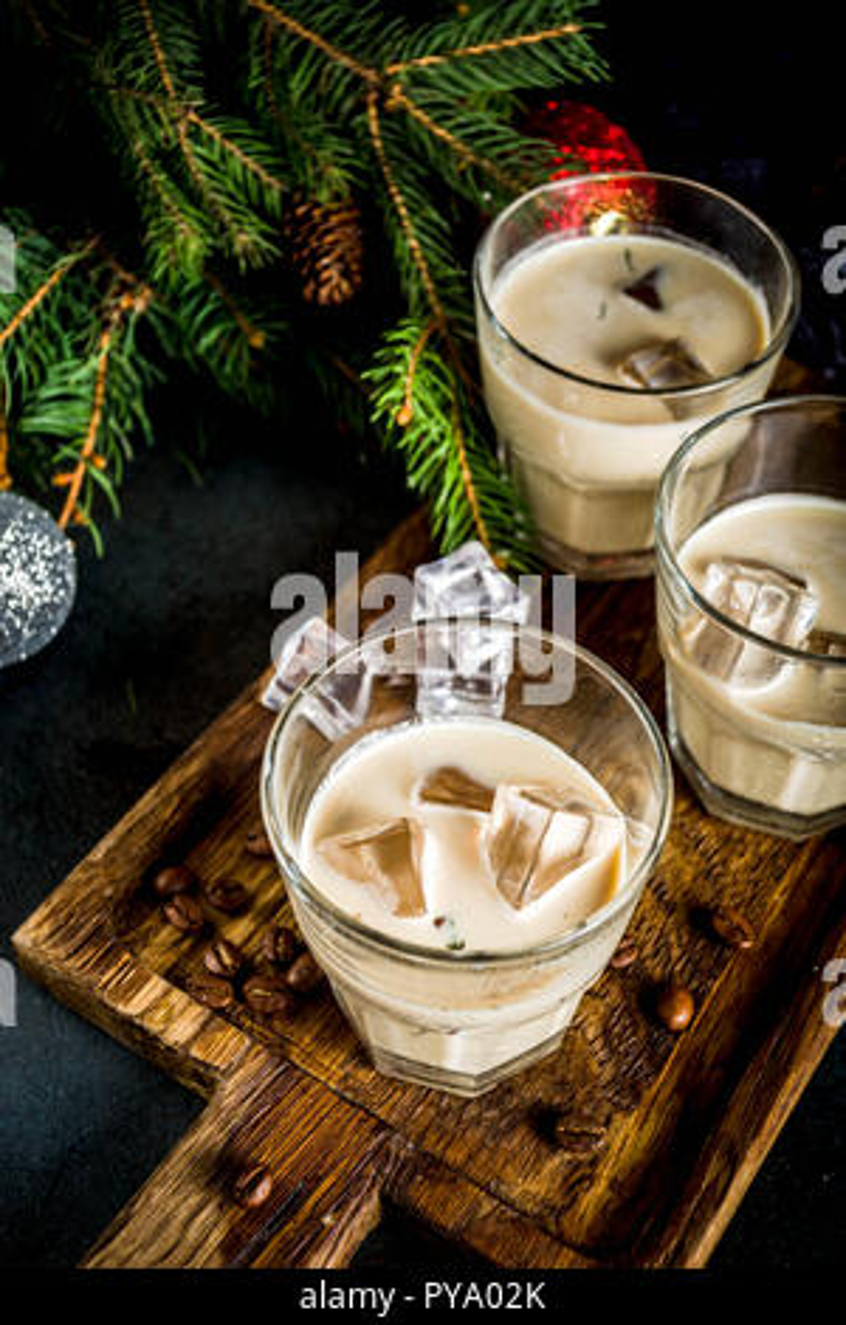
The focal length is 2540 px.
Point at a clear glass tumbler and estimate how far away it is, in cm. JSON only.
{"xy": [466, 988], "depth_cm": 56.7}
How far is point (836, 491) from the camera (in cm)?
68.8
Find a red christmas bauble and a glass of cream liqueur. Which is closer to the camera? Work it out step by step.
Red christmas bauble: pixel (590, 159), depth: about 71.4 cm
Glass of cream liqueur: pixel (466, 841), depth: about 60.2 cm
Compare the depths: 60.2 < 71.4
Closer: glass of cream liqueur
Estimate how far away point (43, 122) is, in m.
0.700
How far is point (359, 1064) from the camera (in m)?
0.622
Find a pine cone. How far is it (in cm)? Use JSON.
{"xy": [325, 249], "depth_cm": 70.1}
